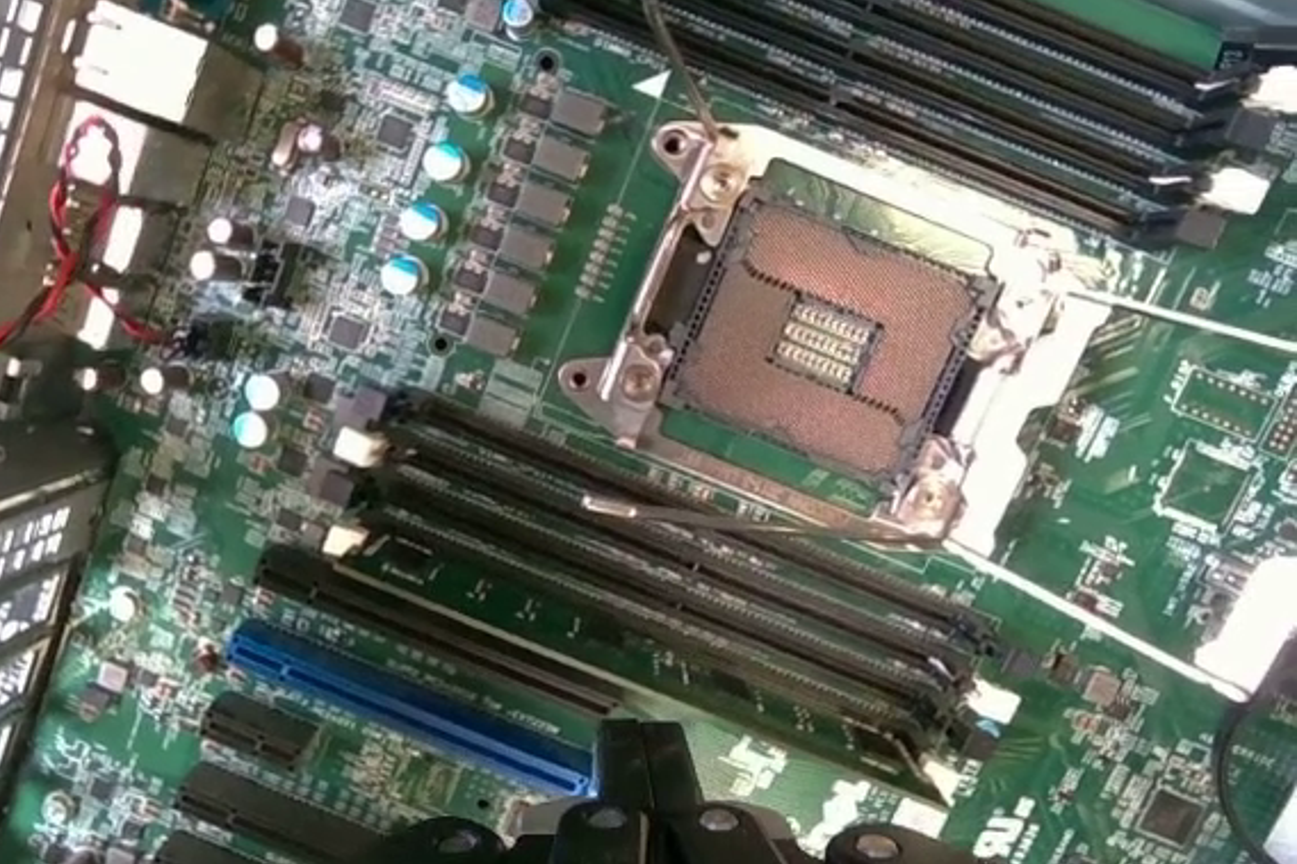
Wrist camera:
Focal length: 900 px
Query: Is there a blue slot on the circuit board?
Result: Yes, near the bottom.
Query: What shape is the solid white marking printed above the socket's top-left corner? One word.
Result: Triangle
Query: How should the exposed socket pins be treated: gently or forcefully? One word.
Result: Gently
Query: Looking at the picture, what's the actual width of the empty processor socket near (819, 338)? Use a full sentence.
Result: Width-wise, the empty processor socket near (819, 338) comes in at 5.9 centimeters.
